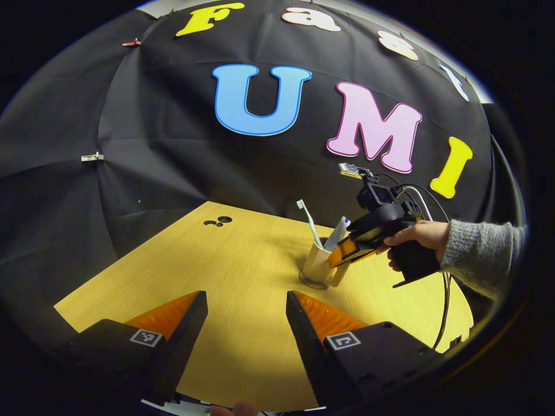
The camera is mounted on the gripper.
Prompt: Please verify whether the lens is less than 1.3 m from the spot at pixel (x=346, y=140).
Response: yes

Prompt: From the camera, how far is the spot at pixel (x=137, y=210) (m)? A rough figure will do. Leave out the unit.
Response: 0.64

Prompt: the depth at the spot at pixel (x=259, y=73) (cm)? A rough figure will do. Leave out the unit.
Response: 49

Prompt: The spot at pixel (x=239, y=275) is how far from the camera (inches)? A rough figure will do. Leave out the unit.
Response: 16

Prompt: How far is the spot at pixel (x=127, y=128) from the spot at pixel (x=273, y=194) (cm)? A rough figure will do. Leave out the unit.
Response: 70

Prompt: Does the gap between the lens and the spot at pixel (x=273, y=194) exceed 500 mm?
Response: yes

